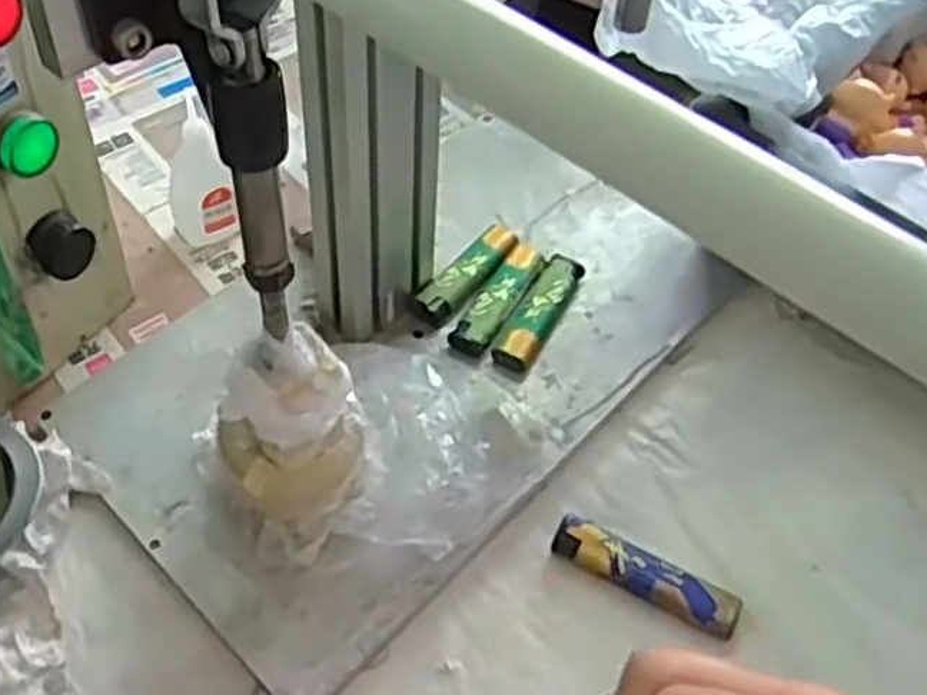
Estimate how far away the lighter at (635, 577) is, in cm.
41.6
